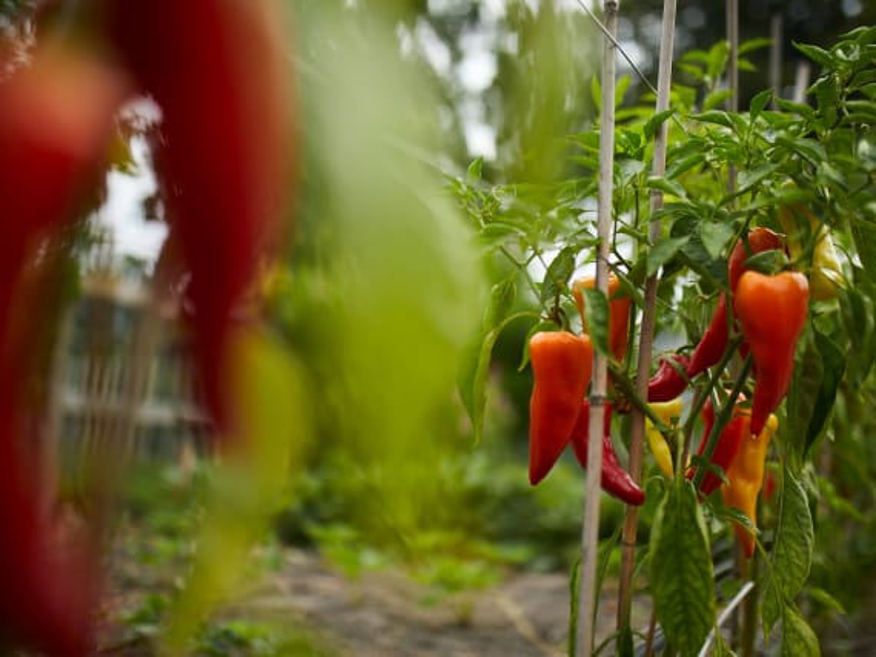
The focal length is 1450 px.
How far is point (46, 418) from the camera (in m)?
0.533
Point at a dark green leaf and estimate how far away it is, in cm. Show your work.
Location: (789, 550)
Opposite edges: (772, 625), (798, 481)
Apparent span = sqrt((798 - 772)**2 + (625 - 481)**2) = 146 px
True span ~ 10.2 cm
Depth = focal length * true span / apparent span = 1450 * 10.2 / 146 = 101.3 cm
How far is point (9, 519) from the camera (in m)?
0.454
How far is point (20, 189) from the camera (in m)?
0.447
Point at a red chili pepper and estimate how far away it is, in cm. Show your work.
Location: (772, 333)
Opposite edges: (758, 433), (775, 275)
Apparent span = sqrt((775 - 758)**2 + (433 - 275)**2) = 159 px
True span ~ 9.6 cm
Depth = focal length * true span / apparent span = 1450 * 9.6 / 159 = 87.5 cm
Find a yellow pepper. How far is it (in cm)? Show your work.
Location: (749, 481)
Opposite edges: (746, 556), (770, 415)
Apparent span = sqrt((770 - 746)**2 + (556 - 415)**2) = 143 px
True span ~ 11.1 cm
Depth = focal length * true span / apparent span = 1450 * 11.1 / 143 = 112.6 cm
